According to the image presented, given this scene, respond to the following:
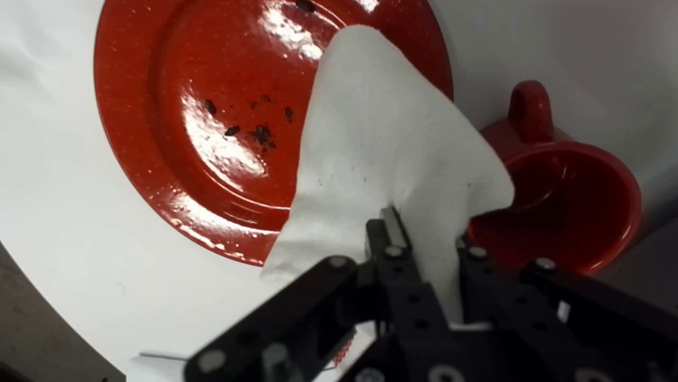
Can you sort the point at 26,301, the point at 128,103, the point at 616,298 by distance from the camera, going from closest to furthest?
the point at 616,298, the point at 128,103, the point at 26,301

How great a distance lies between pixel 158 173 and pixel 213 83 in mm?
87

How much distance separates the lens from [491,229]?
0.290m

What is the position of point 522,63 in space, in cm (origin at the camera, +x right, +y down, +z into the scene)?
(12.7, -8.9, 26.9)

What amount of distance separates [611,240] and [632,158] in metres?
0.088

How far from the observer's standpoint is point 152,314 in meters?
0.442

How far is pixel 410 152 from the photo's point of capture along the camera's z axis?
159 mm

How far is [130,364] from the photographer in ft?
1.527

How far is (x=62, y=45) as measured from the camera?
315 millimetres

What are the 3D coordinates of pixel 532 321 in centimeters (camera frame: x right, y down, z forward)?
(4.5, 3.0, 9.1)

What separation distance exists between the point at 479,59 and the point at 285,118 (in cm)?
14.7

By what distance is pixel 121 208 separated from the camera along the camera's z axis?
38.1 cm

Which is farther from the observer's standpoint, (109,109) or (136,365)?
(136,365)

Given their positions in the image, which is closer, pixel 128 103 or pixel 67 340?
pixel 128 103

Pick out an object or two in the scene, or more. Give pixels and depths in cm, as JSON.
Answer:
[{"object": "red plate", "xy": [175, 132], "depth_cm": 31.2}, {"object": "white cloth", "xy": [371, 132], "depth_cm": 17.5}]

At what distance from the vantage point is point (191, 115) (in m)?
0.307

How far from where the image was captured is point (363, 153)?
17.9 cm

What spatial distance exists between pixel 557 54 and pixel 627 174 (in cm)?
10.4
